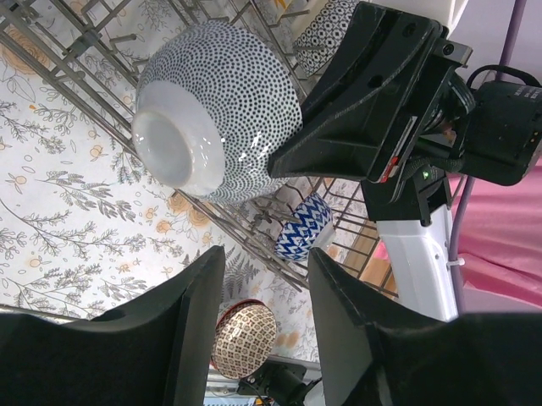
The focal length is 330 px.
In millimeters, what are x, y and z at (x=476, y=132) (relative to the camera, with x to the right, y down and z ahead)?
(163, -60, 260)

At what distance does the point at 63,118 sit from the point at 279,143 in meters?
0.272

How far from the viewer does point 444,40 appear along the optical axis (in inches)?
7.80

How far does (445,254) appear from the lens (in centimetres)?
32.9

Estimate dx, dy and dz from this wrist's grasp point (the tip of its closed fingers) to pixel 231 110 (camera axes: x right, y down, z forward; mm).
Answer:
(-17, -69, 22)

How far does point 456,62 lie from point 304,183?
0.423 m

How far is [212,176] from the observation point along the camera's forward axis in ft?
0.613

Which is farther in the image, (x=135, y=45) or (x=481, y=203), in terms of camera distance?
(x=481, y=203)

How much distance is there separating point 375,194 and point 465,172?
0.077 meters

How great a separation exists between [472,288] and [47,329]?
93.3cm

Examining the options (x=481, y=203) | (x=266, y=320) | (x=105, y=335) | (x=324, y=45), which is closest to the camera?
(x=105, y=335)

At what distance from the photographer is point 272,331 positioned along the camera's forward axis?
0.531 m

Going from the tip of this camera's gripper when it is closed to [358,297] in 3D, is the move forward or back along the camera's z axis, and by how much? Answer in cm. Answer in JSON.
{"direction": "back", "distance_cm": 6.2}

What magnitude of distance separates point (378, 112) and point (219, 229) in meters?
0.342

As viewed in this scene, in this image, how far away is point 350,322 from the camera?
7.4 centimetres

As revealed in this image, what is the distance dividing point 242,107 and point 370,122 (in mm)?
96

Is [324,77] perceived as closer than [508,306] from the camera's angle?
Yes

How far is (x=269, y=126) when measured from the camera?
0.593 feet

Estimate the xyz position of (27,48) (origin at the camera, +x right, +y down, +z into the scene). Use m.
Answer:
(-0.229, -0.149, 0.304)

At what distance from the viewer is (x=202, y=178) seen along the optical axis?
0.610 feet

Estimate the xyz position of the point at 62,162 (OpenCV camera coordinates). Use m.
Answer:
(-0.223, -0.048, 0.346)

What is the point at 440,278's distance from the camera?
1.071 ft

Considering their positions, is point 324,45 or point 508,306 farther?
point 508,306

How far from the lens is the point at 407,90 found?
8.12 inches

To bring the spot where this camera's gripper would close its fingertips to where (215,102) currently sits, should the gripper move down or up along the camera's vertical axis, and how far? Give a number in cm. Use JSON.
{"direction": "up", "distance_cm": 7.3}

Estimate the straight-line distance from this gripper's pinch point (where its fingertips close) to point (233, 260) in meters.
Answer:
0.403

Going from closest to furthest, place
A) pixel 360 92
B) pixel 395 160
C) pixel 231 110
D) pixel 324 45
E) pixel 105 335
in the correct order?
pixel 105 335 → pixel 231 110 → pixel 360 92 → pixel 395 160 → pixel 324 45
